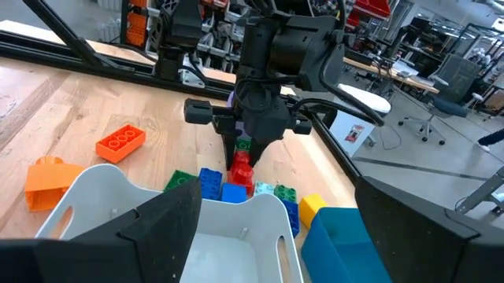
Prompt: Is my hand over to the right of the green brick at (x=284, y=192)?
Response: No.

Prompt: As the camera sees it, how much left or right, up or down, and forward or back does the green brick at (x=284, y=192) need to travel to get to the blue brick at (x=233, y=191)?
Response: 0.071 meters to the left, then 0.011 meters up, then 0.044 meters back.

